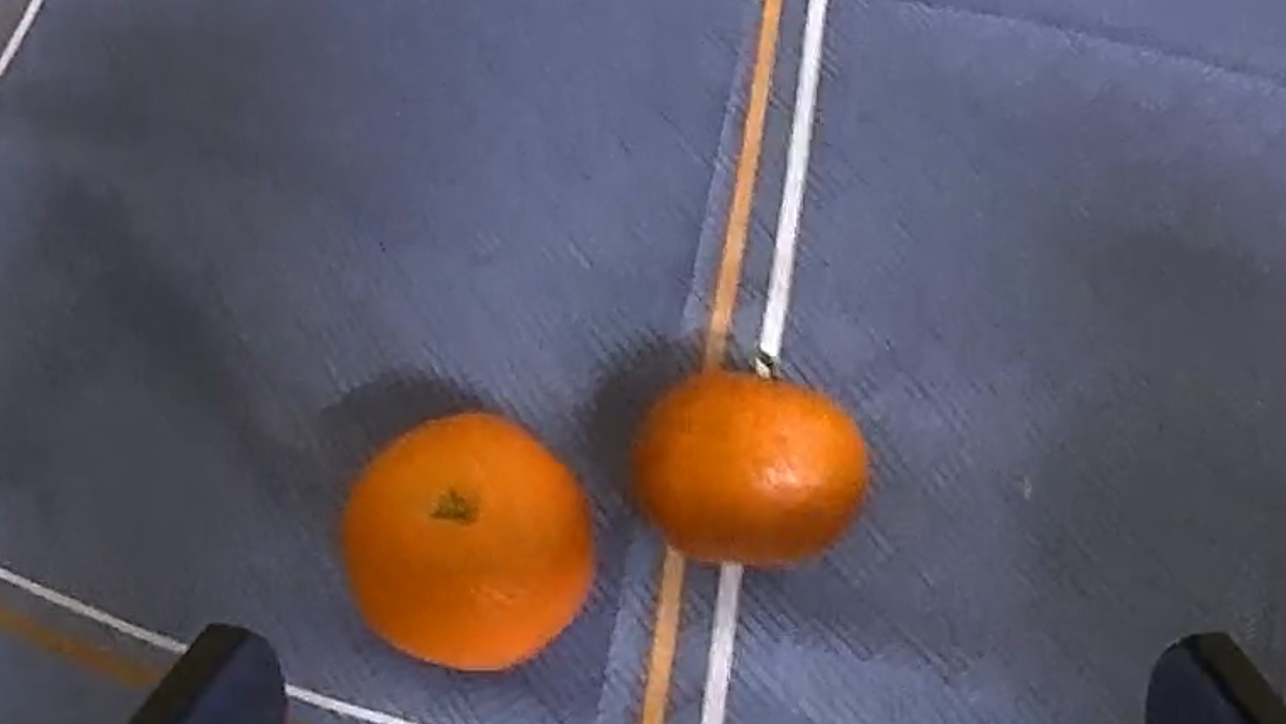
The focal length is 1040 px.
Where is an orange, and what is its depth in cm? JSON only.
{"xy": [466, 531], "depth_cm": 14.6}
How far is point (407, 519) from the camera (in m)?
0.146
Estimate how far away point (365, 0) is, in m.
0.223
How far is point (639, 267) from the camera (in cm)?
19.7
